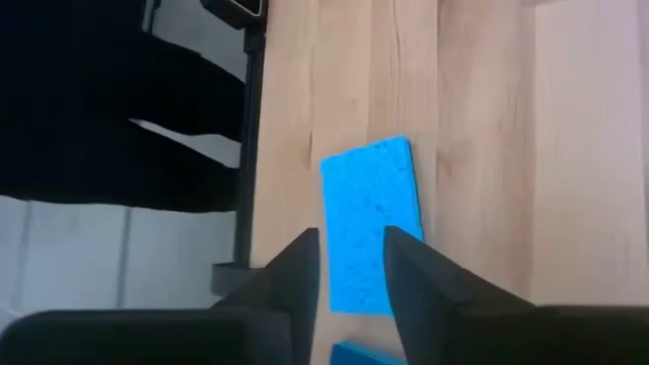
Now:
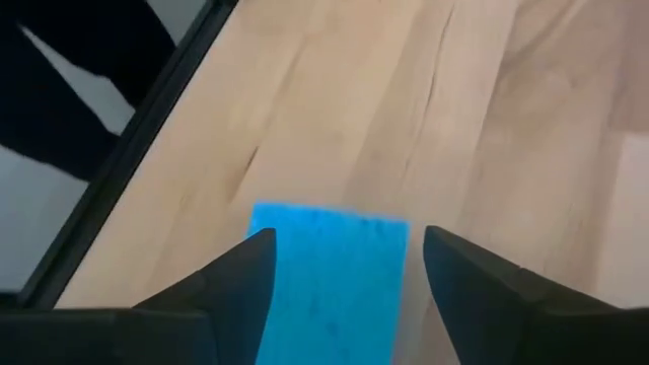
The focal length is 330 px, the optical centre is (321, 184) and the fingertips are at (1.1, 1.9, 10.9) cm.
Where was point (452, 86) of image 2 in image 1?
[410, 33]
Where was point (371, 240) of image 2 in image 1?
[384, 156]
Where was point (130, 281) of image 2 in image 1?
[278, 238]
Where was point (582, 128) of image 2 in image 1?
[504, 18]
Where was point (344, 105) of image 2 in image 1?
[349, 81]
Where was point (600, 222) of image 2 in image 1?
[530, 80]
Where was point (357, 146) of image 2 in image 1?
[365, 102]
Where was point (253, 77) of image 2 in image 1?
[292, 90]
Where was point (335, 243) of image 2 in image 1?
[365, 166]
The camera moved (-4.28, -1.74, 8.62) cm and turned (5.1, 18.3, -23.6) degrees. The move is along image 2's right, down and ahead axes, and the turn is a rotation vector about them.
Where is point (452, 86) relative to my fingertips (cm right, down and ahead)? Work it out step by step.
Match in image 1: (410, 33)
Lens distortion: small
Without the rotation = (410, 33) rotated by (-5.1, -18.3, 23.6) degrees = (347, 97)
Shift in x = 347 - 452 = -105 px
Pixels from centre = 347 - 321 = 26 px
Depth = (focal length · move right - pixels from centre · move ahead) / shift = (330 · (-4.28) - 26 · 8.62) / (-105) = (-1412.4 - 224.12) / (-105) = -1636.52 / (-105) = 15.6 cm
Right of the camera = (x - centre x) · depth / focal length = (452 - 321) · 15.6 / 330 = 6.2 cm
Down from the camera = (y - centre y) · depth / focal length = (86 - 184) · 15.6 / 330 = -4.6 cm
From the fingertips = (right, down, depth) - fingertips = (6.2, -4.6, 15.6) - (1.1, 1.9, 10.9) = (5.1, -6.5, 4.7) cm
Would the fingertips close on that exact spot? no
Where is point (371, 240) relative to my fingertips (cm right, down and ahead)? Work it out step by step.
Match in image 1: (384, 156)
Lens distortion: small
Without the rotation = (384, 156) rotated by (-5.1, -18.3, 23.6) degrees = (280, 191)
Shift in x = 280 - 371 = -91 px
Pixels from centre = 280 - 321 = -41 px
Depth = (focal length · move right - pixels from centre · move ahead) / shift = (330 · (-4.28) - (-41) · 8.62) / (-91) = (-1412.4 - (-353.42)) / (-91) = -1058.98 / (-91) = 11.6 cm
Right of the camera = (x - centre x) · depth / focal length = (371 - 321) · 11.6 / 330 = 1.8 cm
Down from the camera = (y - centre y) · depth / focal length = (240 - 184) · 11.6 / 330 = 2.0 cm
From the fingertips = (right, down, depth) - fingertips = (1.8, 2.0, 11.6) - (1.1, 1.9, 10.9) = (0.7, 0.1, 0.7) cm
Would the fingertips close on that exact spot? maybe
